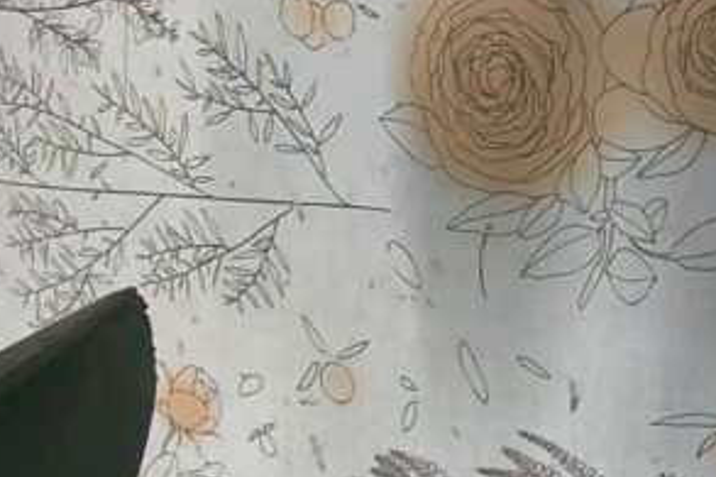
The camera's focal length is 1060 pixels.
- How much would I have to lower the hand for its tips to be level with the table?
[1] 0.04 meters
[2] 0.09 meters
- [1]
